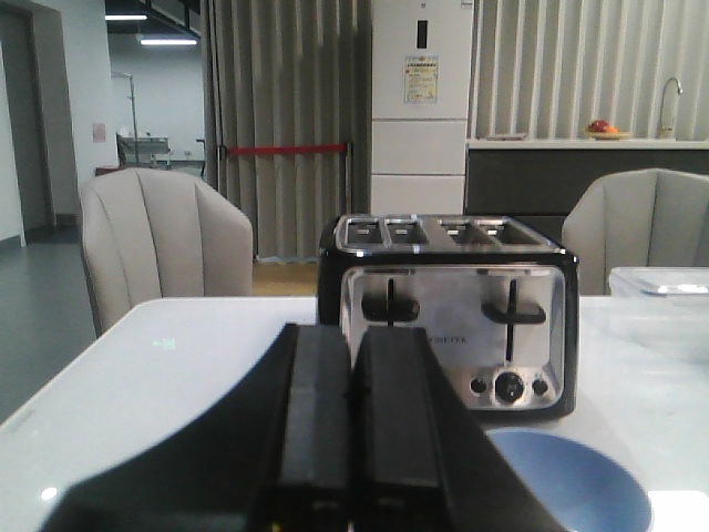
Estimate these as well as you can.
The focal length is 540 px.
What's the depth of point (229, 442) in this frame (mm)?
About 74 mm.

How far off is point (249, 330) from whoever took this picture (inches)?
About 31.2 in.

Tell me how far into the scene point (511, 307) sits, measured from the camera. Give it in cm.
About 51.2 cm.

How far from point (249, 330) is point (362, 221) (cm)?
About 25.1 cm.

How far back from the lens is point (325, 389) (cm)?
About 9.4 cm.

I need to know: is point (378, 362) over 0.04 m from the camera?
Yes.

